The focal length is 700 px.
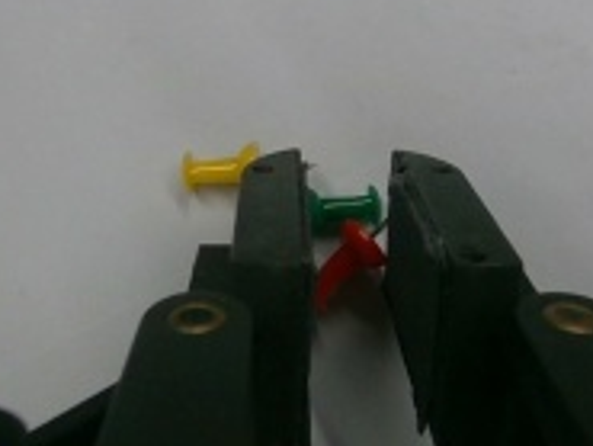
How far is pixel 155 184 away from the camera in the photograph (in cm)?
12.5

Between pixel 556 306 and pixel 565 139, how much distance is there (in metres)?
0.063

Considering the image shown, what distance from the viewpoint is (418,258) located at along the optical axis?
0.266ft

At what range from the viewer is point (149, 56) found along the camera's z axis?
0.443 feet

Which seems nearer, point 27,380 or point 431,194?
point 431,194

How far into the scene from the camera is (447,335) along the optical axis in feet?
0.244

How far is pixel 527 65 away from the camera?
0.131 m

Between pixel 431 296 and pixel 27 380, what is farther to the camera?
pixel 27 380

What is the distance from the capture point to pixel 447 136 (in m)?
0.127

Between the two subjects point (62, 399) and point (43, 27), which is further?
point (43, 27)

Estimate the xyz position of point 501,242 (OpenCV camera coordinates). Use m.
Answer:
(0.022, 0.002, 0.075)

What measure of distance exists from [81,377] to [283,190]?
5.1 centimetres

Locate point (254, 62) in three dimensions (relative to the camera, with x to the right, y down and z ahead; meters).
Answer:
(-0.008, -0.031, 0.134)

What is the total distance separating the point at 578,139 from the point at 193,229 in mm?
71

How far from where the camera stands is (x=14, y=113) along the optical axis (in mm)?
132

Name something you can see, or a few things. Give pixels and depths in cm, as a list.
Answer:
- green pin (341, 210): 10.1 cm
- yellow pin (222, 168): 12.0 cm
- red pin (347, 264): 10.0 cm

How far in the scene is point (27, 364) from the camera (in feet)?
0.376
